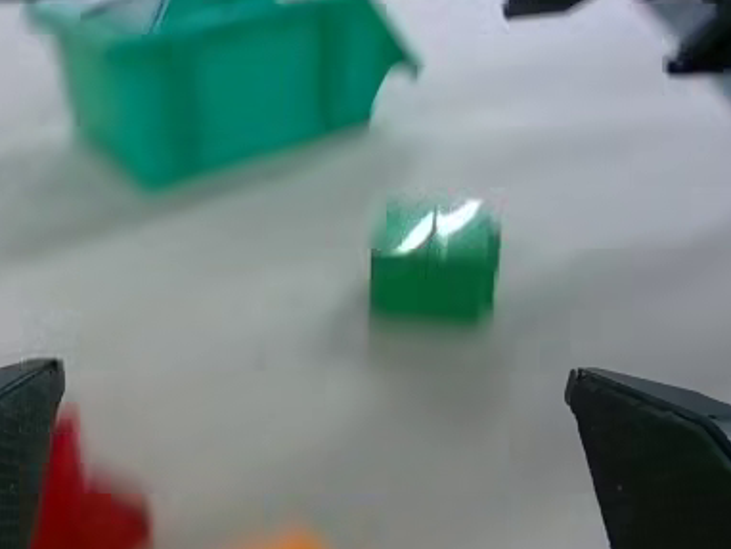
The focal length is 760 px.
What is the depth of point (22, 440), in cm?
8.6
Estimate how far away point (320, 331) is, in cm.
26.1
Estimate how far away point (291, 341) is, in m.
0.257
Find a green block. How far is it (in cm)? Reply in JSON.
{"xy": [437, 249], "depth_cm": 25.0}
